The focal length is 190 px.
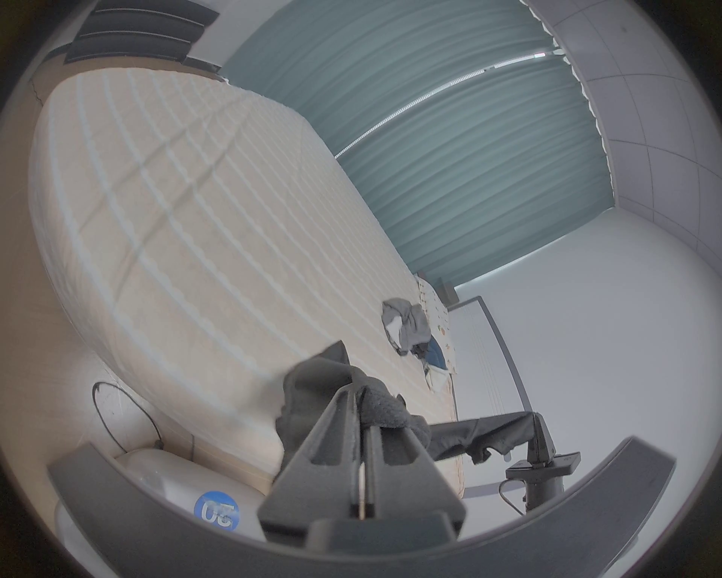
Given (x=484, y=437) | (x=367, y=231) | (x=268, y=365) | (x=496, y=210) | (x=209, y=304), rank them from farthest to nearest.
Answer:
(x=496, y=210) → (x=367, y=231) → (x=268, y=365) → (x=209, y=304) → (x=484, y=437)

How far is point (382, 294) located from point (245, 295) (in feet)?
1.97

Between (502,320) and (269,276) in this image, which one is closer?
(269,276)

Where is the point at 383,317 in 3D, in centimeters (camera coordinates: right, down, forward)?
(8.5, 10.7, 72.0)

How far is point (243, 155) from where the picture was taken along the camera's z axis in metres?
0.41

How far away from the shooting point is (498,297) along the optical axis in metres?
1.48

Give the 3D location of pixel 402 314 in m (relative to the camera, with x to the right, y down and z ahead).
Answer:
(0.169, 0.100, 0.762)

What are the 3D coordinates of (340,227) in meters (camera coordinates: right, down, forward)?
(-0.079, -0.241, 0.750)

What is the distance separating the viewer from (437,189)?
1.48m

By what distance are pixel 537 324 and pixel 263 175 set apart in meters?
1.72

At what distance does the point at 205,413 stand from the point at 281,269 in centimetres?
29.6

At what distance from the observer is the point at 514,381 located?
0.90 m

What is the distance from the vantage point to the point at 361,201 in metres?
1.26

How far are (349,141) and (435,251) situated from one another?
1.25 metres

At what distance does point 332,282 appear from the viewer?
21.42 inches

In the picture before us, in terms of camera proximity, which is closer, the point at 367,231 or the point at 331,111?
the point at 367,231

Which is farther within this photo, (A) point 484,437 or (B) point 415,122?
(B) point 415,122

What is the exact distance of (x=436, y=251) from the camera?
5.872 feet

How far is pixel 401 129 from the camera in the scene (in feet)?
4.12

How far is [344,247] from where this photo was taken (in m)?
0.70

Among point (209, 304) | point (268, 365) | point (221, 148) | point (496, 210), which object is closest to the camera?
point (209, 304)

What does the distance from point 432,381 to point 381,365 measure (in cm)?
42.4

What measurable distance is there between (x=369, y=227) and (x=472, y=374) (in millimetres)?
1152
